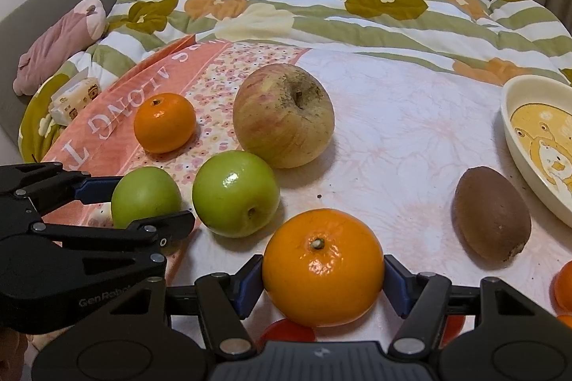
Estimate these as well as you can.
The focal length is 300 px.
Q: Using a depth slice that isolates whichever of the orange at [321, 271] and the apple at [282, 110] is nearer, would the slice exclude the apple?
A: yes
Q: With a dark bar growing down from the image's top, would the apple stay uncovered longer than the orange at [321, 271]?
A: no
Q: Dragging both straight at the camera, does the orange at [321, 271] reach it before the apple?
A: yes
